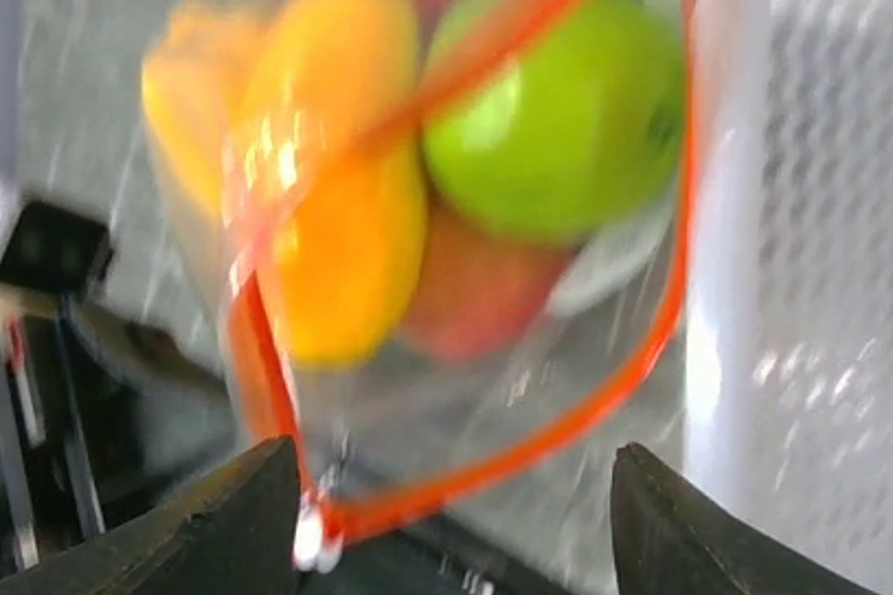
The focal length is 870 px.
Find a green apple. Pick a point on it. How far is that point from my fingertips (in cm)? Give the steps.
Where the fingertips would meet: at (449, 463), depth ≈ 14.9 cm
Green apple: at (567, 141), depth ≈ 23.3 cm
Ahead = object depth - fingertip depth = 23.3 - 14.9 = 8.4 cm
Right of the fingertips ≈ 2.9 cm
Down from the fingertips ≈ -7.6 cm
Straight-line distance = √(ahead² + right² + down²) = √(8.4² + 2.9² + (-7.6)²) = 11.7 cm
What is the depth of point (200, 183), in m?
0.273
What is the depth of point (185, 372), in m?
0.317
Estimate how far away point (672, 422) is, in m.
0.343
